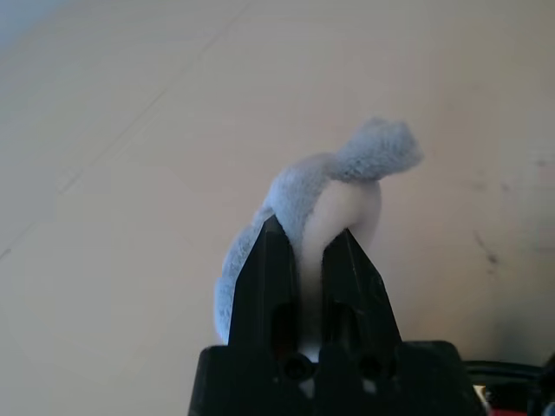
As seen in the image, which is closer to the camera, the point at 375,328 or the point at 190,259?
the point at 375,328

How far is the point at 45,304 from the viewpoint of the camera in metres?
0.25

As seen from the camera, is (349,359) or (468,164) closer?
(349,359)

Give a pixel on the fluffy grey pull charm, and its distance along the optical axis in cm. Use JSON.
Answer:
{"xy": [347, 173], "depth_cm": 10.9}

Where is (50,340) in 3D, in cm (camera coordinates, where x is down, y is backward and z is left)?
(8.9, -22.9, 15.2)

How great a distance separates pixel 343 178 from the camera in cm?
10.8

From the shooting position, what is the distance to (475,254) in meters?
0.19

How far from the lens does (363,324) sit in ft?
0.24

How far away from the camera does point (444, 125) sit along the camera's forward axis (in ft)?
0.83

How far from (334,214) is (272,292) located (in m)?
0.03

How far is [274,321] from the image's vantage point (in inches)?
3.08

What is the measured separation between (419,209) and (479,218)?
3.4 centimetres

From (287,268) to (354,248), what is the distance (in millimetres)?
21

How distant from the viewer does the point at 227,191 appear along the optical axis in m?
0.27

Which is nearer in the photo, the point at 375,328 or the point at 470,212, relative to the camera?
the point at 375,328

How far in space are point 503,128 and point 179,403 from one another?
269mm

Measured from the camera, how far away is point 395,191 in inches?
9.02

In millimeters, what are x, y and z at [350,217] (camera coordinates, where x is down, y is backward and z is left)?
(3, -107, -23)
